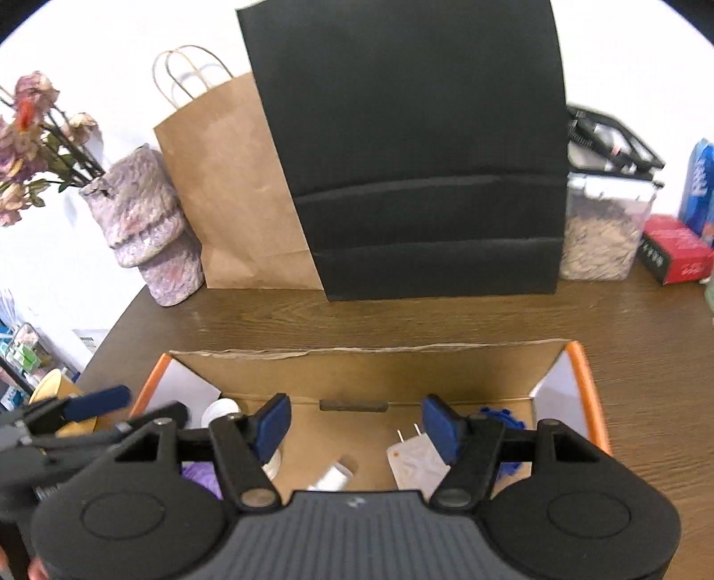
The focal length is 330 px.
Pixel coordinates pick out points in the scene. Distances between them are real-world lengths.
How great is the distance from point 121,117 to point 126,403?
0.453 m

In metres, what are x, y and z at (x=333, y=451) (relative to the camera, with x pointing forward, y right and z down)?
(0.247, -0.020, 0.102)

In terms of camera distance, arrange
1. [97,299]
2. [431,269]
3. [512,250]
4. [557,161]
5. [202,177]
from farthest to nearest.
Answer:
[97,299] → [202,177] → [431,269] → [512,250] → [557,161]

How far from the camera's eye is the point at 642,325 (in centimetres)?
24.0

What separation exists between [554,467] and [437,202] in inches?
10.01

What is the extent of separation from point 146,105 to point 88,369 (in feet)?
1.427

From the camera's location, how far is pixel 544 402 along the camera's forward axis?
207 millimetres

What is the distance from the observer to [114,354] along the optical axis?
42.9cm

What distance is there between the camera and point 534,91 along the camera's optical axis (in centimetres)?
17.8

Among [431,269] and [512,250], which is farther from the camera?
[431,269]

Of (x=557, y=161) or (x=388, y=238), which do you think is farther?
(x=388, y=238)

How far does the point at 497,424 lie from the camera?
0.089m

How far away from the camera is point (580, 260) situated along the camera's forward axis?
285 millimetres

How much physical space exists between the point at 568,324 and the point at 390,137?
0.766 ft

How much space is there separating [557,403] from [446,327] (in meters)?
0.144

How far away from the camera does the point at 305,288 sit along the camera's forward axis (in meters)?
0.405

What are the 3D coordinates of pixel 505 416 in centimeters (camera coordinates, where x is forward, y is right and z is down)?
(21.2, 10.4, 6.7)

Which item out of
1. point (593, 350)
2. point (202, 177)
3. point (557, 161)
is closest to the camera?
point (557, 161)

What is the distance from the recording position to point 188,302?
0.463 meters

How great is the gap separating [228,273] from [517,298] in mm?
371

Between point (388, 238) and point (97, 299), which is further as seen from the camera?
point (97, 299)

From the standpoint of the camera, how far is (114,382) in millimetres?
380

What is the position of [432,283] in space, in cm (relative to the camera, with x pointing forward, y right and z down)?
(33.5, 7.7, -3.9)
